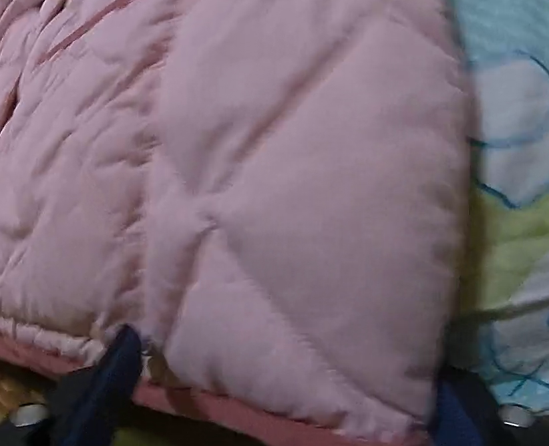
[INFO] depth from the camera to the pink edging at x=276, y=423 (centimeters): 9.8
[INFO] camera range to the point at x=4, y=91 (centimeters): 26.4
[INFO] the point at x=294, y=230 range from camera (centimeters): 9.4
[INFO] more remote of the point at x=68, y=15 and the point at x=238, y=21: point at x=68, y=15
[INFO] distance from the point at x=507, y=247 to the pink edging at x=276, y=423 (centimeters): 7.7
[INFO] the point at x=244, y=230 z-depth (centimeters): 10.2
